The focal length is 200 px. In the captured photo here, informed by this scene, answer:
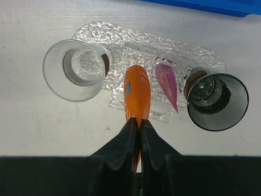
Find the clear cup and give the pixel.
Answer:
(76, 70)

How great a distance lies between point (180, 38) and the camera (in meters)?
0.348

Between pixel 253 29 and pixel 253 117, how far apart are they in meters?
0.168

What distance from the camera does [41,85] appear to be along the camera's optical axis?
0.396 m

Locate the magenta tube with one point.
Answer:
(166, 84)

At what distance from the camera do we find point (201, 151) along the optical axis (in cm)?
41.5

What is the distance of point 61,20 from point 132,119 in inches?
11.44

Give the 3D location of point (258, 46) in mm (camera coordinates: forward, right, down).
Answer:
(341, 229, -93)

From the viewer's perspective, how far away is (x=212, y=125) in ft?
0.920

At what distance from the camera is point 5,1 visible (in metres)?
0.353

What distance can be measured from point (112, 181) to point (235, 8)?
0.285 m

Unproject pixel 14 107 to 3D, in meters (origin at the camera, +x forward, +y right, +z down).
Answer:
(0.415, -0.235, 0.020)

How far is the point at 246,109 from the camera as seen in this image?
258mm

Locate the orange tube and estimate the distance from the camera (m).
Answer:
(136,94), 0.180 m

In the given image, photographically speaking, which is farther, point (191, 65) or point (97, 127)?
point (97, 127)

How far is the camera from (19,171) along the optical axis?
0.033 metres

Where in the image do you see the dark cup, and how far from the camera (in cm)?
(216, 101), 32.9 cm

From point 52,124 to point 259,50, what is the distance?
422mm

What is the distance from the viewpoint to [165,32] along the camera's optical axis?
1.139 feet

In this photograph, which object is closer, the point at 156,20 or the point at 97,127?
the point at 156,20
